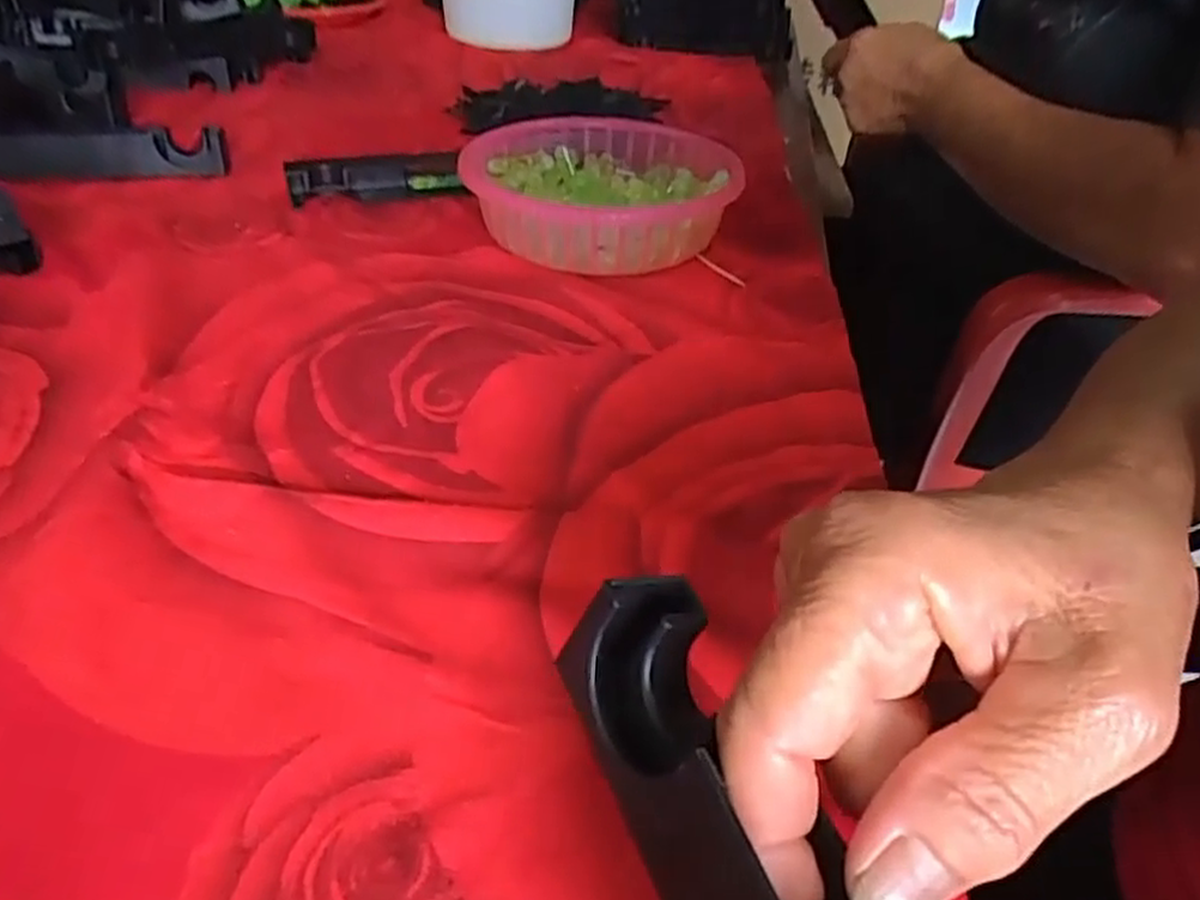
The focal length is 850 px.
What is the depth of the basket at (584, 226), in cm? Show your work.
Edges: (458, 175), (744, 175)
True size ≈ 18.1 cm
Size in pixels = 744 - 458 = 286 px
Distance = focal length * true size / size in pixels = 850 * 18.1 / 286 = 53.8 cm
